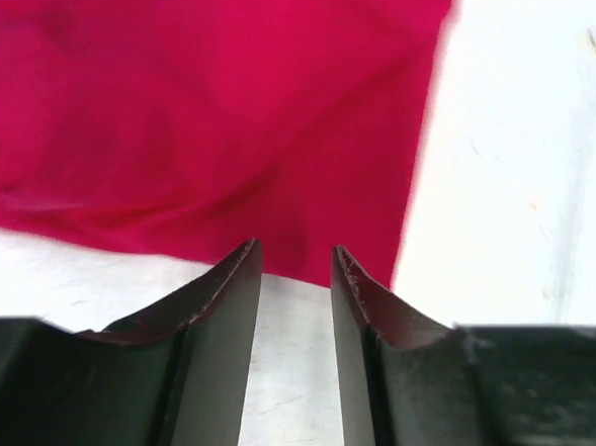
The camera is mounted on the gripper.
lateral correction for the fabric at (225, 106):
Left
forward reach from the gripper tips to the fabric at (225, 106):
81 mm
